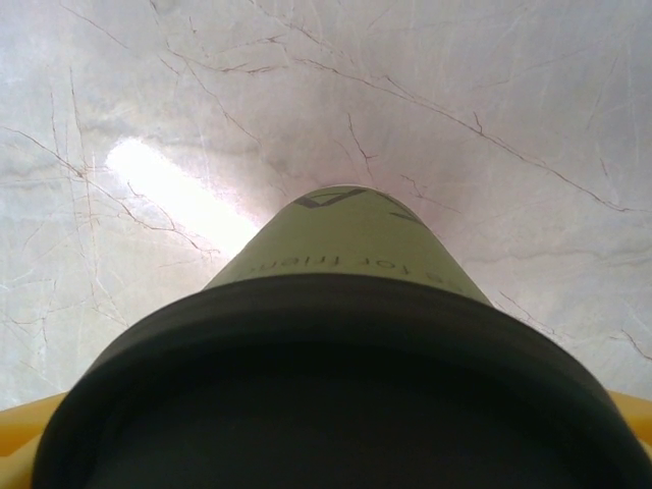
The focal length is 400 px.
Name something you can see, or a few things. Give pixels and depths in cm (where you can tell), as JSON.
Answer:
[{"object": "green wall", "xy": [341, 245]}, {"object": "black lid", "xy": [326, 408], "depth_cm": 5.0}]

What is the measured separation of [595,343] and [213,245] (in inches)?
6.40

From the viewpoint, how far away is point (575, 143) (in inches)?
5.29

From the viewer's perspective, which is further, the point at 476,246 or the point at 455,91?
the point at 476,246

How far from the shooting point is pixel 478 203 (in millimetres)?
145

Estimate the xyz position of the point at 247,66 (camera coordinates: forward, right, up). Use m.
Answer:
(0.133, -0.025, 0.060)

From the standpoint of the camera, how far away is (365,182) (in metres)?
0.145

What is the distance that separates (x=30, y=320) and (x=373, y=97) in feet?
0.588

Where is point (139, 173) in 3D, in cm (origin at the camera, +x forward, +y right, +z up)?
(15.0, -6.9, 2.7)

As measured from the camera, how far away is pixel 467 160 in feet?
0.458

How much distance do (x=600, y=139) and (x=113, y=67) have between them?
167 millimetres

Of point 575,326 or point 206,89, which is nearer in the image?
point 206,89

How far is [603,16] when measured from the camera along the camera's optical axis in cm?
12.0

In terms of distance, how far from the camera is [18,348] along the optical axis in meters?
0.189

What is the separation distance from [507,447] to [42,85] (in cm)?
17.2

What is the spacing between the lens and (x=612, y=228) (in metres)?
0.145

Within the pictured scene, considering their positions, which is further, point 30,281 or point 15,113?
point 30,281

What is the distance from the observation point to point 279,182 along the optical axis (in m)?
0.148
